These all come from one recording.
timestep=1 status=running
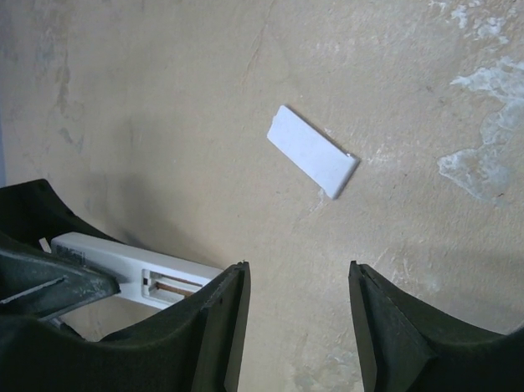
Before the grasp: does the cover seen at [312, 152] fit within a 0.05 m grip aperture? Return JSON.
{"answer": true}
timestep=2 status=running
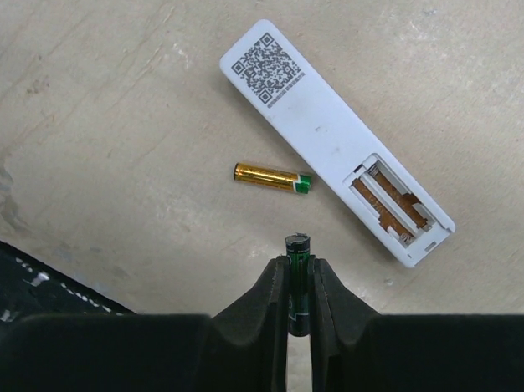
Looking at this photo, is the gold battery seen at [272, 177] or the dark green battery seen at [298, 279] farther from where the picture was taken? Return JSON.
{"answer": "gold battery"}
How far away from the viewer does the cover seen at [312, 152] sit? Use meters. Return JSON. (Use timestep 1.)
{"answer_m": 0.209}
